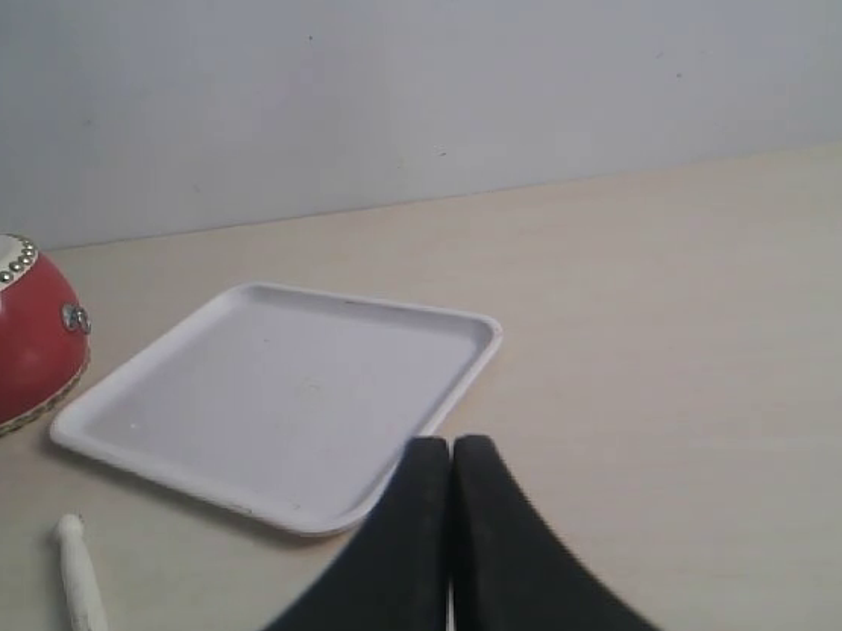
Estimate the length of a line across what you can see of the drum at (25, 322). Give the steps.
Real span ≈ 13.4 cm
Edge pixels: (25, 238), (25, 423)
Span in the image = 423 - 238 = 185 px
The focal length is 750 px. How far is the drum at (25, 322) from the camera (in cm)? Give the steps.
Distance = focal length · real span / span in the image = 750 · 13.4 / 185 = 54.3 cm
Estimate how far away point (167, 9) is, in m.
0.655
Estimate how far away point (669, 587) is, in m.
0.319
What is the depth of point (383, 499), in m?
0.095
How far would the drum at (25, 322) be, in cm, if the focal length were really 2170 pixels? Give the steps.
Distance = focal length · real span / span in the image = 2170 · 13.4 / 185 = 157.2 cm
